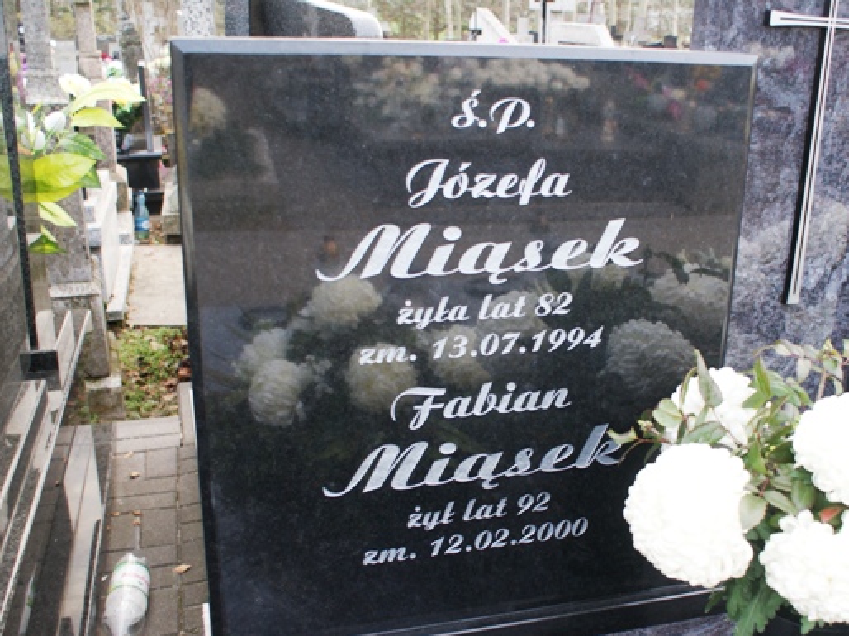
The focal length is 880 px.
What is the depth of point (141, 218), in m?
5.386
